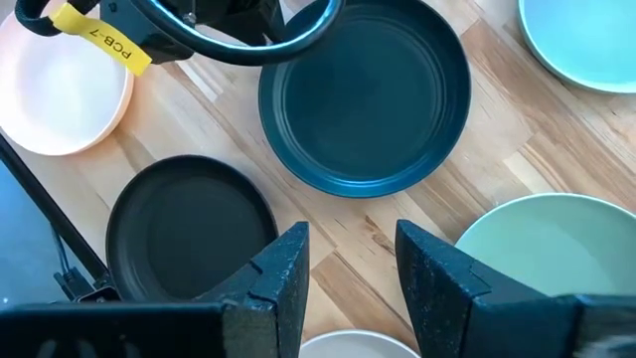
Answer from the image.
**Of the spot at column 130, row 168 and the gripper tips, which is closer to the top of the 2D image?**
the spot at column 130, row 168

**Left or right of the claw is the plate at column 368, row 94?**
right

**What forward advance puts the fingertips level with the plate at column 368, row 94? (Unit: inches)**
9.4

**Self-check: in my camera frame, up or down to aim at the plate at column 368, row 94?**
up

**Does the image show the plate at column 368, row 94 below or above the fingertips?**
above

